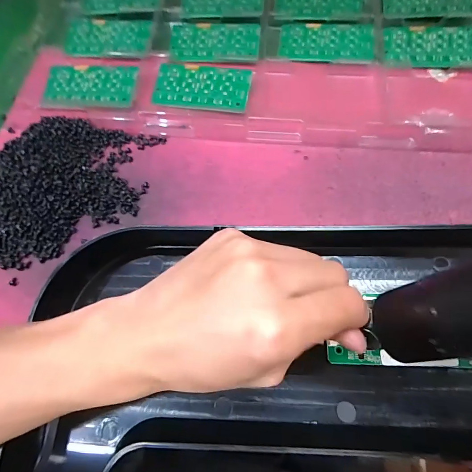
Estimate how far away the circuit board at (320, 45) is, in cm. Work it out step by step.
Endpoints: (278, 43), (373, 43)
Real size ≈ 9.9 cm
Apparent size = 373 - 278 = 95 px
Focal length ≈ 330 px
Distance = focal length * real size / apparent size = 330 * 9.9 / 95 = 34.4 cm
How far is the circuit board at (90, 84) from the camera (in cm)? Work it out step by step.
Endpoints: (44, 86), (135, 88)
Real size ≈ 9.0 cm
Apparent size = sqrt((135 - 44)^2 + (88 - 86)^2) = 91 px
Distance = focal length * real size / apparent size = 330 * 9.0 / 91 = 32.6 cm
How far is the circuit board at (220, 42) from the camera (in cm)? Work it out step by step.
Endpoints: (169, 42), (259, 42)
Real size ≈ 9.5 cm
Apparent size = 259 - 169 = 90 px
Distance = focal length * real size / apparent size = 330 * 9.5 / 90 = 34.8 cm
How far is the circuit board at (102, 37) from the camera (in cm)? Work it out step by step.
Endpoints: (64, 37), (150, 39)
Real size ≈ 9.2 cm
Apparent size = sqrt((150 - 64)^2 + (39 - 37)^2) = 86 px
Distance = focal length * real size / apparent size = 330 * 9.2 / 86 = 35.3 cm
